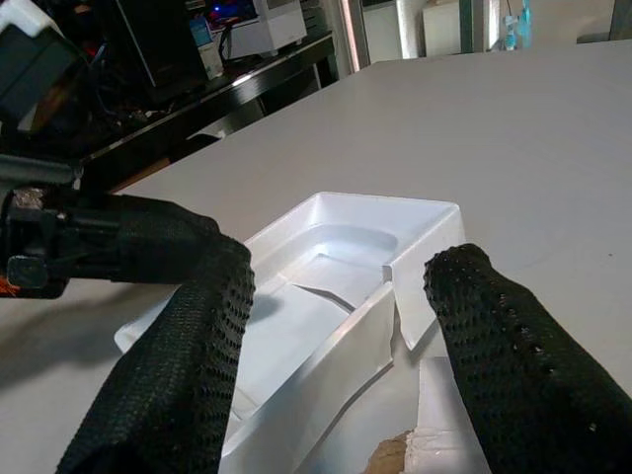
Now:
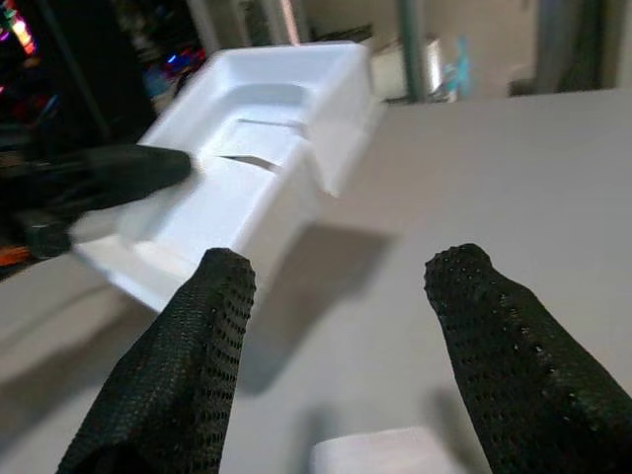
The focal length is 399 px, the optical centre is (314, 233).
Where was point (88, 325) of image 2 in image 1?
hidden
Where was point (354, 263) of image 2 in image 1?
hidden
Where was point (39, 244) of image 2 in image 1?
moved
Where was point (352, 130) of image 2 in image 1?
moved
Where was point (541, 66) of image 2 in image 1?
[620, 16]
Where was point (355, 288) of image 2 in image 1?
hidden
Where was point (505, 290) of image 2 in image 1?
on the gripper
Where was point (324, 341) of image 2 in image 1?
hidden
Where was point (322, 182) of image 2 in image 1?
moved
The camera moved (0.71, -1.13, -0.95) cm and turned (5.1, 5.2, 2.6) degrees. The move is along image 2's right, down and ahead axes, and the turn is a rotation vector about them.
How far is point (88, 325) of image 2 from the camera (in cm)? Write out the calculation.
In image 1: hidden, so can't triangulate
Depth ≈ 30.0 cm
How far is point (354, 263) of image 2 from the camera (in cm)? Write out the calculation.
In image 1: hidden, so can't triangulate
Depth ≈ 27.2 cm
